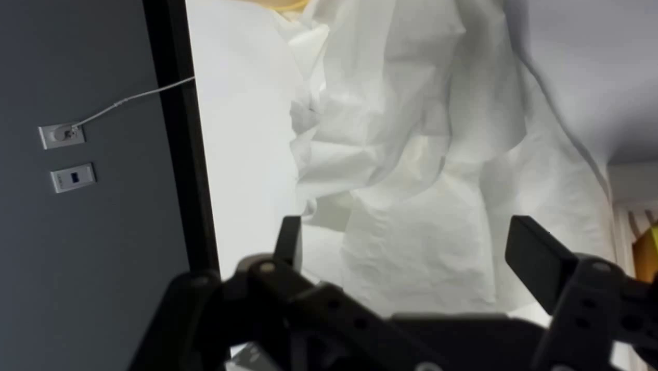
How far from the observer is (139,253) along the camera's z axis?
1356 millimetres

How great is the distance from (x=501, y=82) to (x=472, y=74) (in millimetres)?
15

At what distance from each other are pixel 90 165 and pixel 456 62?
127.9cm

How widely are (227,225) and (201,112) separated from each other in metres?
0.111

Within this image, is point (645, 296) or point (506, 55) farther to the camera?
point (506, 55)

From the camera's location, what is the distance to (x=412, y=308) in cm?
22.7

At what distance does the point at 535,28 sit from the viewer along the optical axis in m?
0.195

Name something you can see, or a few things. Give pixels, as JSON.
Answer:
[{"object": "napkin", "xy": [390, 127]}]

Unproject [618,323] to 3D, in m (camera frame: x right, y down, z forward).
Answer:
(0.065, 0.031, 0.085)

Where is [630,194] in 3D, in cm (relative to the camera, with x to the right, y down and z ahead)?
(14.6, 0.4, 18.3)

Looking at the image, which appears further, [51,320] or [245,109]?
[51,320]

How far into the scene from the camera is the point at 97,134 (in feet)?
3.901

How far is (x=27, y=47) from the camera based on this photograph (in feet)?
3.407

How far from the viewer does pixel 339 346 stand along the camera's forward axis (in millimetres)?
80

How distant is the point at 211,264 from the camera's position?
161.5 cm

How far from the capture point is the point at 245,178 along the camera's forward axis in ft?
1.142

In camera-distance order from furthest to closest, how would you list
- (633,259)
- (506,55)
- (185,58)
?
(185,58)
(506,55)
(633,259)
